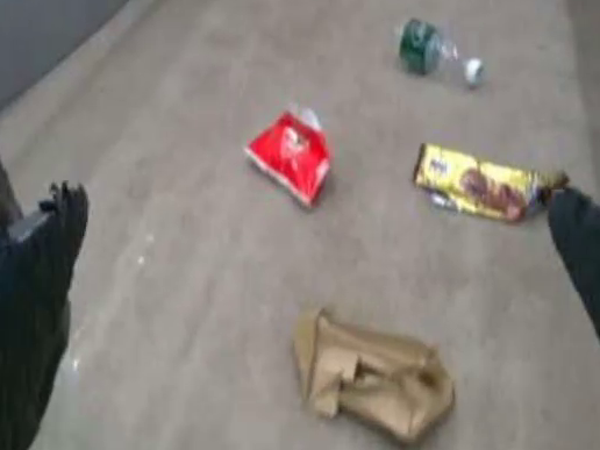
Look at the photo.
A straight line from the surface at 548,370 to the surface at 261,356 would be 316 mm long.
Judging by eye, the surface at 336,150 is 927 mm from the camera.
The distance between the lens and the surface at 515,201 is 774 mm.
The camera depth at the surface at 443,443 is 577 mm.
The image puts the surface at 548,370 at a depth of 617 mm.
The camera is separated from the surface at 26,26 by 1204 mm.
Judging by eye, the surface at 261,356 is 674 mm from the camera.
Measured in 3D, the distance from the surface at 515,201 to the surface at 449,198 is 86 mm.
